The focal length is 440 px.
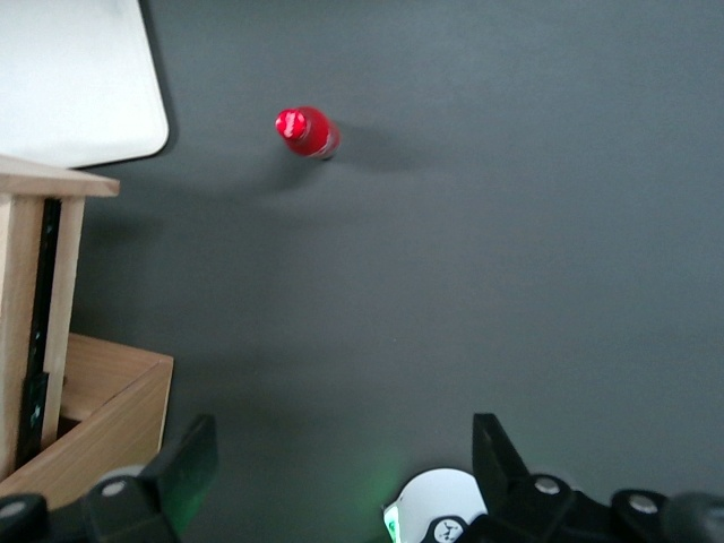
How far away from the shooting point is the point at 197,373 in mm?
645

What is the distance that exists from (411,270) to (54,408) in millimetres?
439

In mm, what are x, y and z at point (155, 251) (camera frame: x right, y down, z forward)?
(-297, -29, 610)

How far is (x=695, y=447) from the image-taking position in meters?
0.659

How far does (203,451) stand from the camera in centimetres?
13.0

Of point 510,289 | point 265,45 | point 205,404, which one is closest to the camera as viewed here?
point 265,45

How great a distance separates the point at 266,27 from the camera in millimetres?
550

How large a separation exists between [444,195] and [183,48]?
38.8cm

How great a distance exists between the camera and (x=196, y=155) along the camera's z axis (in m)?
0.583

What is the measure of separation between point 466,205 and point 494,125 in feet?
0.359

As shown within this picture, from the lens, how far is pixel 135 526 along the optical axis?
0.256 ft

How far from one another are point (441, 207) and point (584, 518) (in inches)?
20.60

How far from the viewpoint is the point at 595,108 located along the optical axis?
22.12 inches

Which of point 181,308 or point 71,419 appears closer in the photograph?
point 71,419

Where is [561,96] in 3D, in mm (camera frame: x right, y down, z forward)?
(252, -227, 560)

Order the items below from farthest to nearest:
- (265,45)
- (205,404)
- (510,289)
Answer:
(205,404), (510,289), (265,45)

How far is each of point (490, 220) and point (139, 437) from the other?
0.561 meters

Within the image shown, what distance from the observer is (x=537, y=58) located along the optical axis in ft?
1.806

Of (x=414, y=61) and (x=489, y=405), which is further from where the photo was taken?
(x=489, y=405)

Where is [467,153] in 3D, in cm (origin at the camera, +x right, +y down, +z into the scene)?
(13.3, -15.8, 57.6)

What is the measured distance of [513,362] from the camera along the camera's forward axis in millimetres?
636

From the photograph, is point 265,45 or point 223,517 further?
point 223,517

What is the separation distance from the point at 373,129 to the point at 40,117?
446 millimetres
